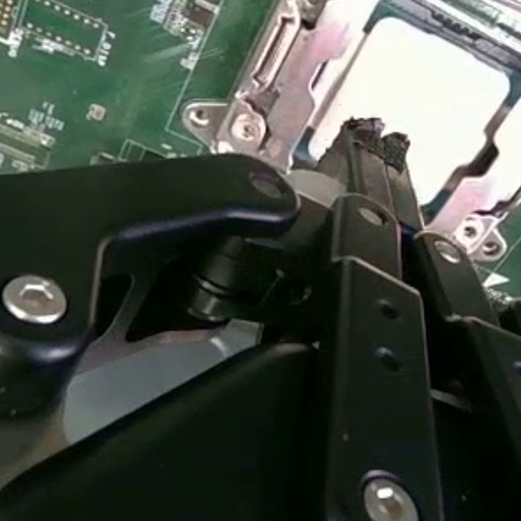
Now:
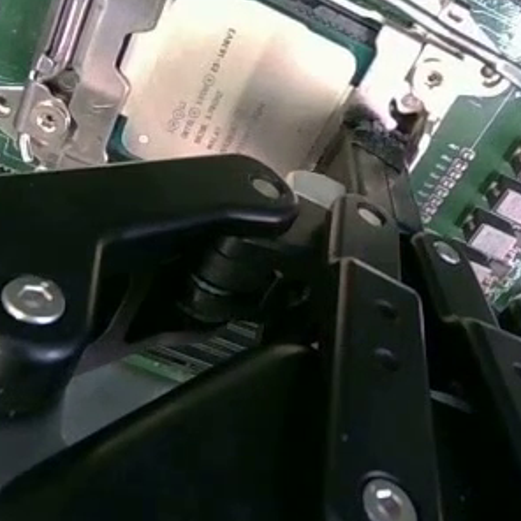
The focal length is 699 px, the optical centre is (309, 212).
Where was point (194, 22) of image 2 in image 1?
[380, 52]
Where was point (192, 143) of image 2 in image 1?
hidden
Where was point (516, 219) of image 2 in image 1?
out of view
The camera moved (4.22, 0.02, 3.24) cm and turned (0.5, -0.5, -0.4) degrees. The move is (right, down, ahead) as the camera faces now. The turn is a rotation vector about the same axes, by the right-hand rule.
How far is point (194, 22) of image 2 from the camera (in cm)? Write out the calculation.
Same point in image 1: (380, 52)
Lens distortion: small
Corrected for the turn = (380, 52) rotated by (-0.5, 0.5, 0.4) degrees = (387, 59)
Shift in x = 387 - 194 = 193 px
Pixels from centre = 387 - 309 = 78 px
Depth = (focal length * move right - pixels from centre * move ahead) / shift = (699 * 4.22 - 78 * 3.24) / 193 = (2949.78 - 252.72) / 193 = 2697.06 / 193 = 14.0 cm
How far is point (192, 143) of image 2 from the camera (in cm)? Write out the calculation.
Same point in image 1: hidden, so can't triangulate
Estimated depth ~ 15.2 cm
